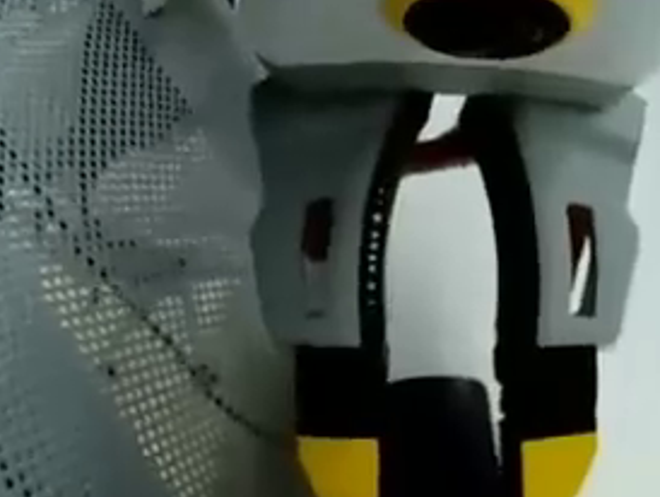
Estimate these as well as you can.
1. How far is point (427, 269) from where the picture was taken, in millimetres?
235 millimetres.
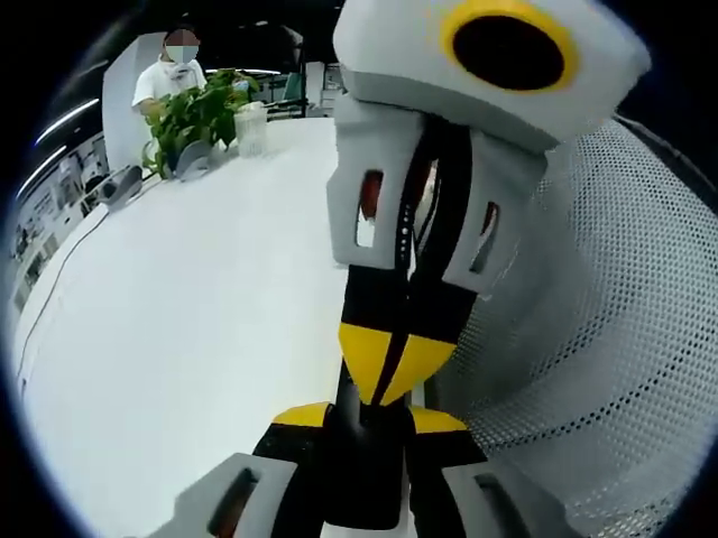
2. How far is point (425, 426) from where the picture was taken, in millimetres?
82 millimetres.
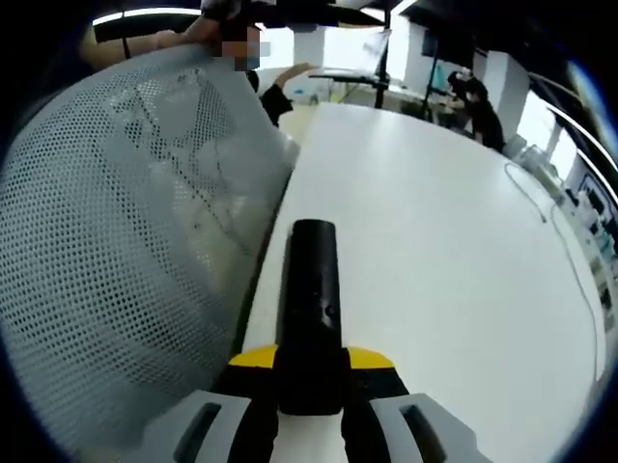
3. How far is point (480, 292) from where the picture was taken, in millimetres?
148 millimetres.
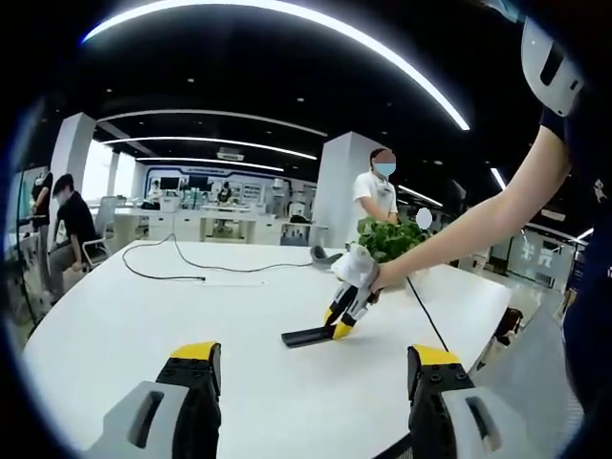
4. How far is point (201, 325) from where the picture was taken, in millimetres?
365 millimetres.
